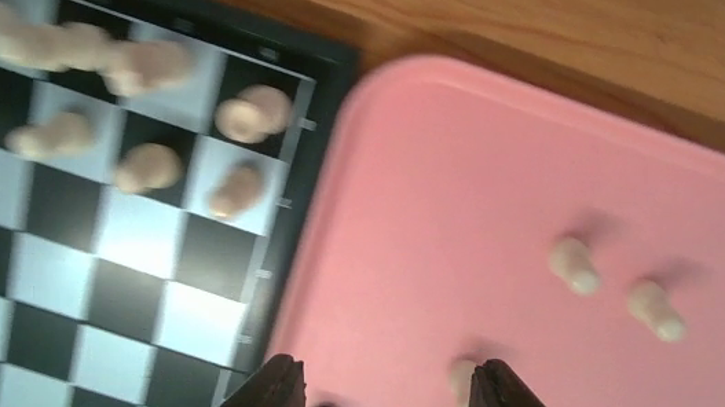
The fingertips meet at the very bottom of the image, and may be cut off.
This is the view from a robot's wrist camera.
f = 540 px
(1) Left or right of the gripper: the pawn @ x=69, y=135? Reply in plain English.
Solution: In the photo, the pawn @ x=69, y=135 is found to the left of the gripper.
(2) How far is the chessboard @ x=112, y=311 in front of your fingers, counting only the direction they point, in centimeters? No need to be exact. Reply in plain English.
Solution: The axial distance from the jaws to the chessboard @ x=112, y=311 is 11 cm.
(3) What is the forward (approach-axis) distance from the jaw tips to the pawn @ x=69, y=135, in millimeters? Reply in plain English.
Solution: The axial distance from the jaws to the pawn @ x=69, y=135 is 111 mm.
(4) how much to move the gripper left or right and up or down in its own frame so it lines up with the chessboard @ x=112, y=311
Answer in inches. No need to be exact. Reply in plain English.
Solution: In the tool frame, pointing the fingers straight at the chessboard @ x=112, y=311 calls for a shift of 5 in left and 3 in down.
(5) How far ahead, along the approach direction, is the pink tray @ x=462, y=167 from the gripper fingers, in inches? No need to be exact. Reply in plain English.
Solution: The along-axis distance from the fingertips to the pink tray @ x=462, y=167 works out to 5 in.
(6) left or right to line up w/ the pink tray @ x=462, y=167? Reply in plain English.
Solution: In the photo, the pink tray @ x=462, y=167 is found to the right of the gripper.
